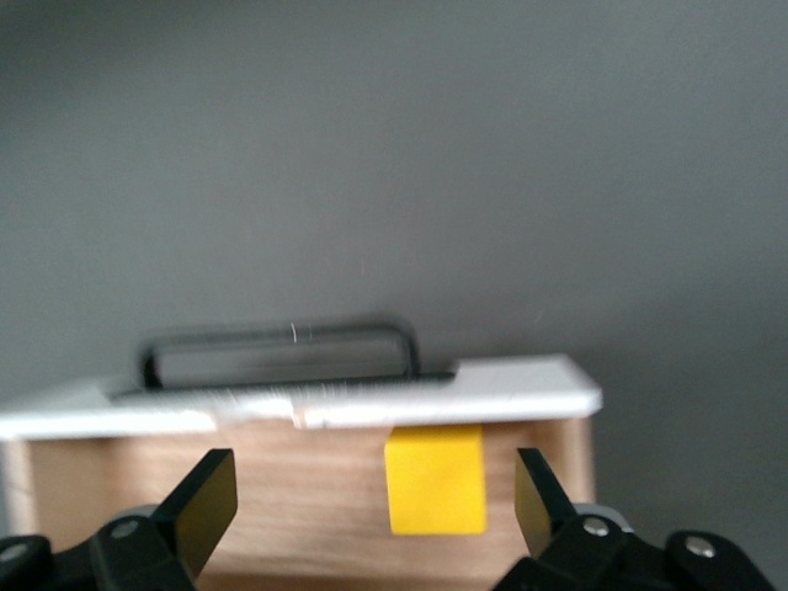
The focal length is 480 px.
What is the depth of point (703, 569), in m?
0.089
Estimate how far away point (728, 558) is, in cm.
9.2
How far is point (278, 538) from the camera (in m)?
0.336
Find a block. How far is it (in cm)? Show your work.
Position in the image: (435, 479)
Edges: (432, 427), (438, 534)
Span in the image = sqrt((438 - 432)**2 + (534 - 427)**2) = 107 px
Physical span ~ 6.0 cm
Distance from the camera = focal length * physical span / span in the image = 480 * 6.0 / 107 = 26.9 cm
